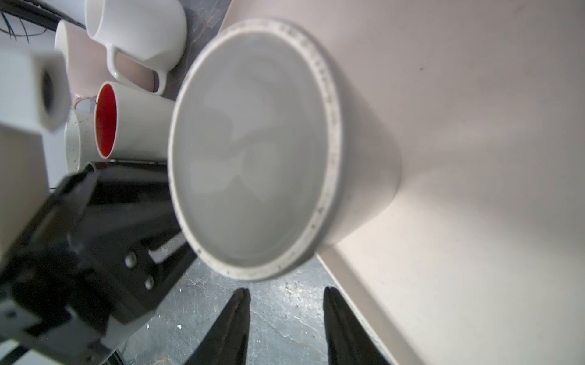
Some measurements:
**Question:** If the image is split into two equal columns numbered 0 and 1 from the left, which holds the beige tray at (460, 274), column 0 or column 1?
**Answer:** column 1

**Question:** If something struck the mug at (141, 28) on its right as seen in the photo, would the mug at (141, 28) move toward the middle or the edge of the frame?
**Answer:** the edge

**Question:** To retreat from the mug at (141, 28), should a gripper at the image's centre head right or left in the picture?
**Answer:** right

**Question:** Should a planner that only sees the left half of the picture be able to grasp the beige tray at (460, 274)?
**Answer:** no

